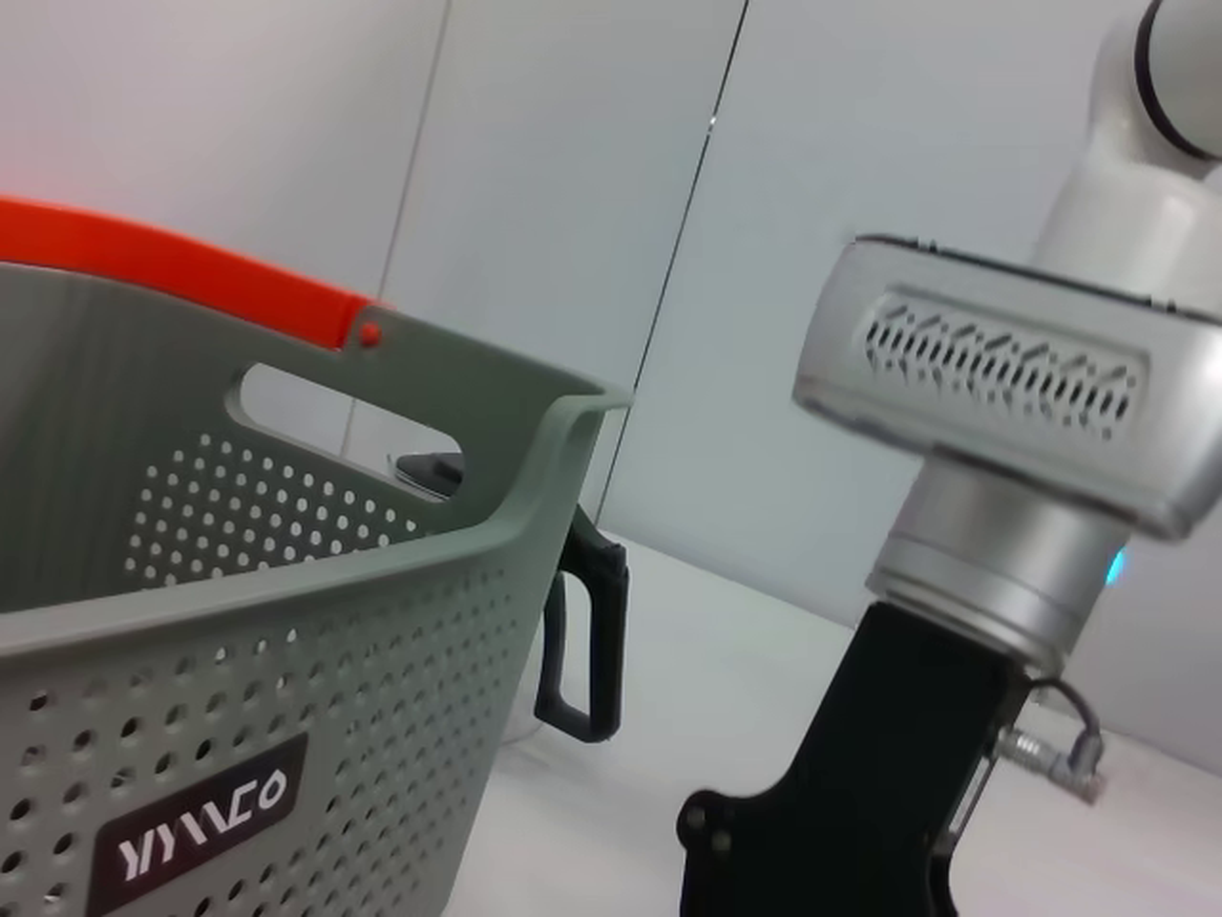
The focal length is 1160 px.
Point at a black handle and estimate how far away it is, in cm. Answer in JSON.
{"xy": [592, 558], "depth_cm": 50.8}
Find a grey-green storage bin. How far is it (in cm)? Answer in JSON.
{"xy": [264, 648], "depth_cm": 24.0}
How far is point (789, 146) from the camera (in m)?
0.908
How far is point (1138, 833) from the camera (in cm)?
65.8
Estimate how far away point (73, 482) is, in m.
0.468
